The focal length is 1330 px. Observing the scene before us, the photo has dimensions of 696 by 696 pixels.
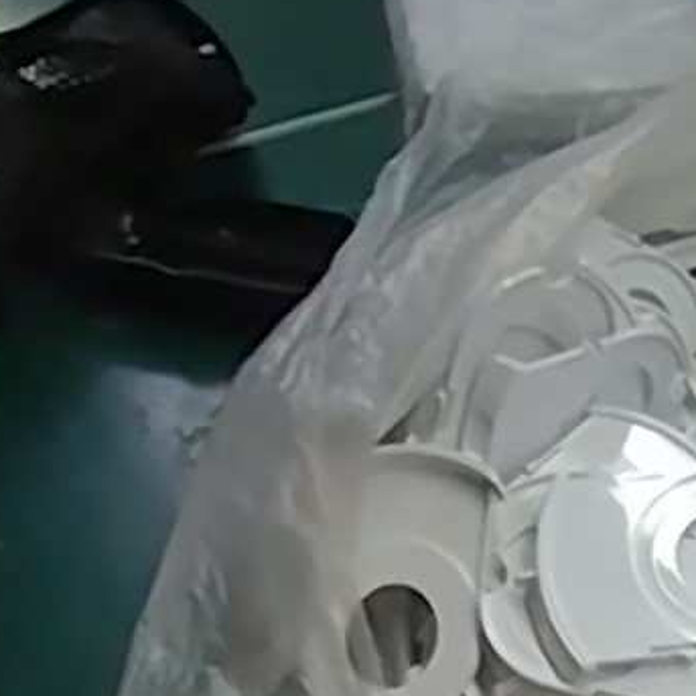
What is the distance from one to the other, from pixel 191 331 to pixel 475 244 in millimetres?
145

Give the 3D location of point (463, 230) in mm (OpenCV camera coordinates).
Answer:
(36, -36, 411)

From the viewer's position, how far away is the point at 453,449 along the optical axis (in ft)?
1.252

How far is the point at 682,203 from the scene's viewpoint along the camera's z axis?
1.438 ft

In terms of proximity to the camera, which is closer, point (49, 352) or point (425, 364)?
point (425, 364)

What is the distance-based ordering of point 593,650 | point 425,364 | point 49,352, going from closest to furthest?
point 593,650 < point 425,364 < point 49,352

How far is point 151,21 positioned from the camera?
558 millimetres

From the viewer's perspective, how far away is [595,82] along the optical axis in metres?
0.539

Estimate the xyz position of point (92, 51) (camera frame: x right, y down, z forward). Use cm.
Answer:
(-9.9, -11.5, 55.1)

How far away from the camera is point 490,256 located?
0.387 metres

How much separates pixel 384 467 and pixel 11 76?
0.250 m

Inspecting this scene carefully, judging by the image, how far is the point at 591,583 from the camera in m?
0.343

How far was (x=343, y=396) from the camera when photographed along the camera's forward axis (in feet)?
1.238

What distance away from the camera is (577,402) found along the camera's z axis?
15.48 inches

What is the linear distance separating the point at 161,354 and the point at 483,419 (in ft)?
0.528

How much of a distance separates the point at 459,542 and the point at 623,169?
123mm

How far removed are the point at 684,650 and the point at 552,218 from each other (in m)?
0.132

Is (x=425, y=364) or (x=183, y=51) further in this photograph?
(x=183, y=51)

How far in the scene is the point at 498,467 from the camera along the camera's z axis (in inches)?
15.11

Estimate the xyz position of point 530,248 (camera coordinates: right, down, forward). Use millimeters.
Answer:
(53, -29, 386)

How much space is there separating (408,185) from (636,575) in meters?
0.195

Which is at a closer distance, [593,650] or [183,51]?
[593,650]

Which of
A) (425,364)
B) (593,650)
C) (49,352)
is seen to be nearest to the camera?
(593,650)
